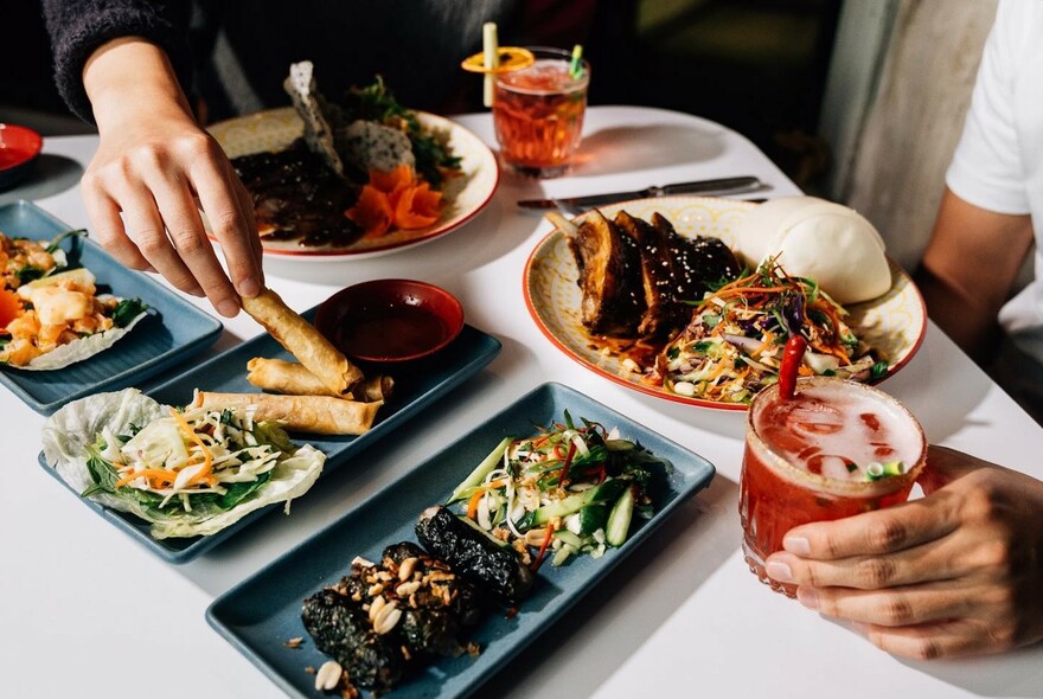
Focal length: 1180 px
> the depth at the lettuce wrap with salad seen at (176,460) (mm)? Just the number.
626
> Tell me the distance from the viewpoint to the spring roll seen at (300,411). Measure in mm. Just the number.
679
> Is the knife seen at (651,193) in excess of 410 mm from the lens? (yes/no)
yes
> Which object, the short glass with red drink seen at (821,460) or the teal rectangular plate seen at (334,447), has more distance to the camera?
teal rectangular plate
> Would the spot at (159,203) be farther from the viewpoint than the spot at (813,419)? (yes/no)
yes
> Distance of the spot at (1024,31) from camera < 400 mm? (yes/no)
no
> How far into the scene is the spot at (11,433), counting from the camera (mm)? Just the number.
699
